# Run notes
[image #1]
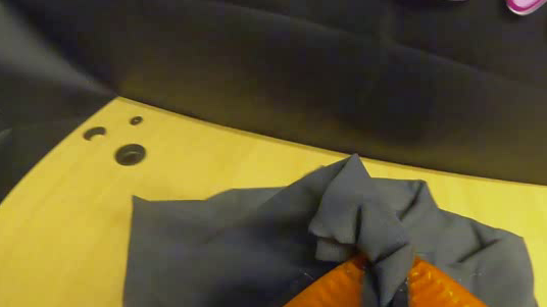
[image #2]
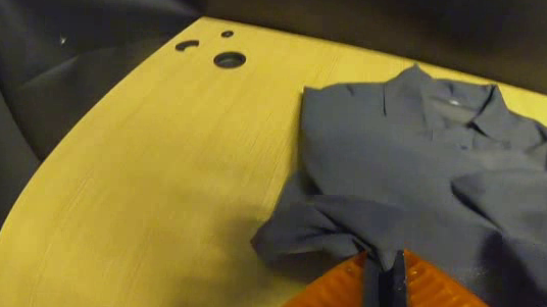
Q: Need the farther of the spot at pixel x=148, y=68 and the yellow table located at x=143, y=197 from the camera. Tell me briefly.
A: The spot at pixel x=148, y=68 is further away.
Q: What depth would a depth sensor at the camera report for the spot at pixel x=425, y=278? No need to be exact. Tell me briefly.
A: About 111 mm.
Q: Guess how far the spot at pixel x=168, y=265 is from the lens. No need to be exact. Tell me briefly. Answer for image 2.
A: It's roughly 284 mm from the lens.
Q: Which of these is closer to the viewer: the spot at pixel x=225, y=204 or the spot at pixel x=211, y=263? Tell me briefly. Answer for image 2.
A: Looks like the spot at pixel x=211, y=263.
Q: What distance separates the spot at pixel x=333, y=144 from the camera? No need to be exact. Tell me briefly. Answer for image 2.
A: Roughly 343 mm.
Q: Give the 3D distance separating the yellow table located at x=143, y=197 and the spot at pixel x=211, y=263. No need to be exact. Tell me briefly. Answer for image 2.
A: About 113 mm.
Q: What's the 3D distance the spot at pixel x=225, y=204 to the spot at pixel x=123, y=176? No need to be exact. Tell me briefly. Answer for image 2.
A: Around 130 mm, point to point.
